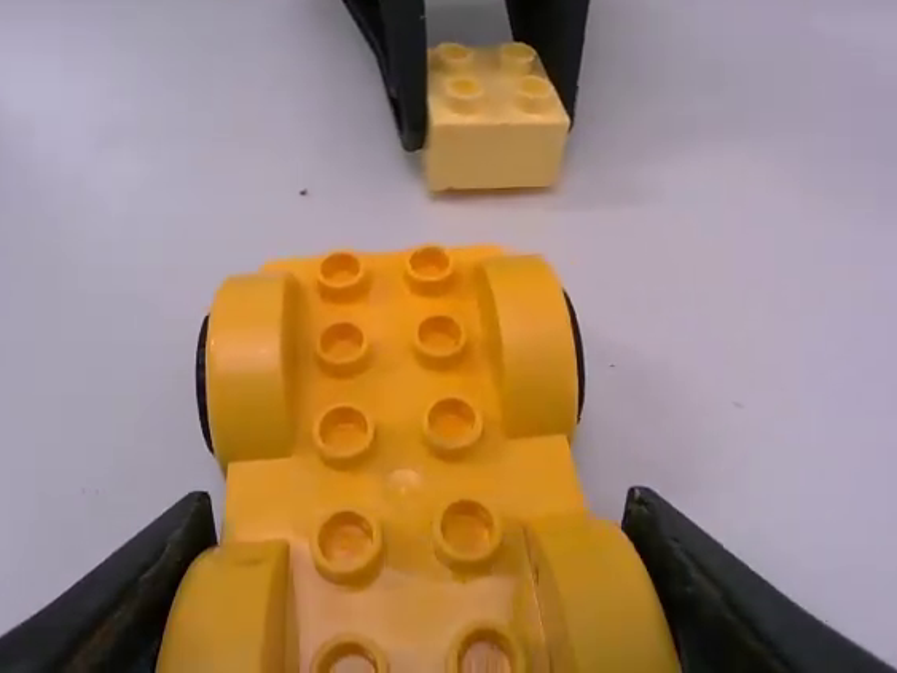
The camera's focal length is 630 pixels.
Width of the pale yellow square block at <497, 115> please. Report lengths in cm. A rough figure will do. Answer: 3 cm
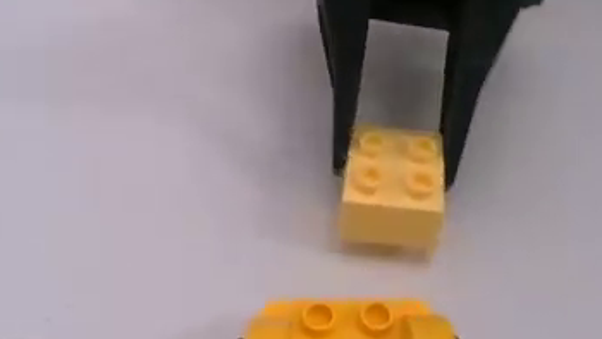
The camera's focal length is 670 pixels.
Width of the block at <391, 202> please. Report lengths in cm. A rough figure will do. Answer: 3 cm
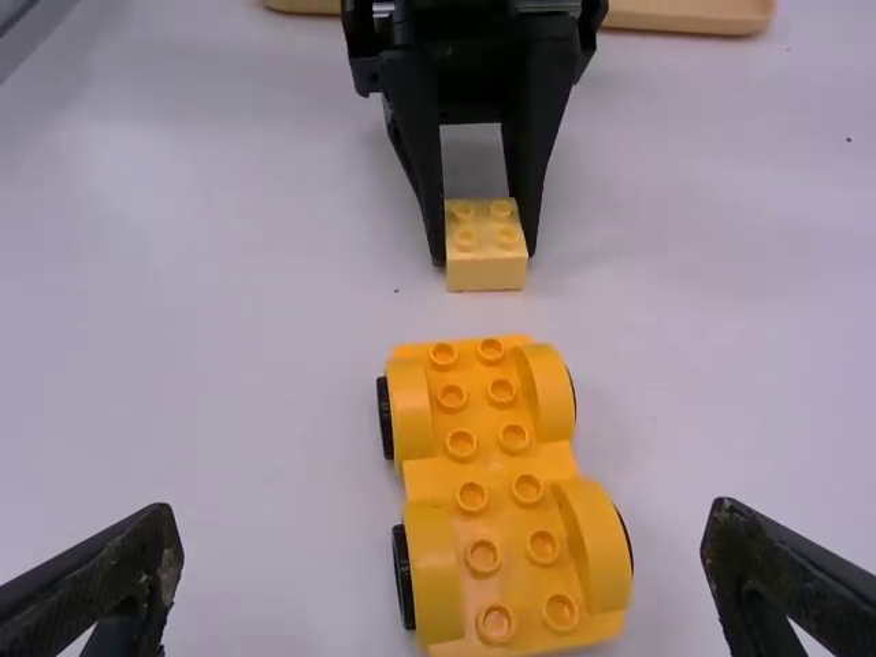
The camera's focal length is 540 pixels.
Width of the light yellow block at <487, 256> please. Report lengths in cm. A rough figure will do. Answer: 3 cm
